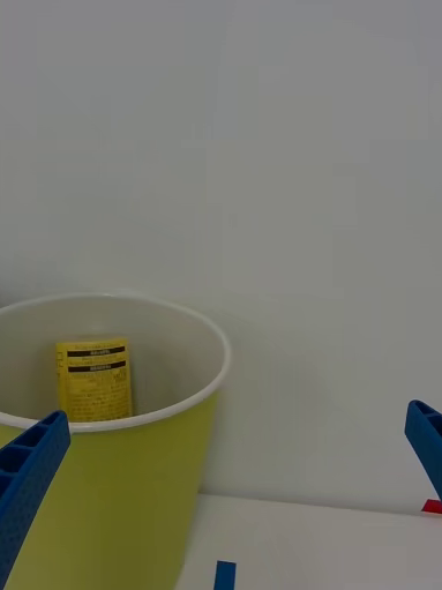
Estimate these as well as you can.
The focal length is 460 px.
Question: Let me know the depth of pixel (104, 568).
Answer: 13.0 inches

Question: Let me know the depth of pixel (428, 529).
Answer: 20.0 inches

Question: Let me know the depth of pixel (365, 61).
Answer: 14.3 inches

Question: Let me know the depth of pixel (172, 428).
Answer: 11.4 inches

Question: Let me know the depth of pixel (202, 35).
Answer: 14.4 inches

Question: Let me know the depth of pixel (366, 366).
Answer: 18.3 inches

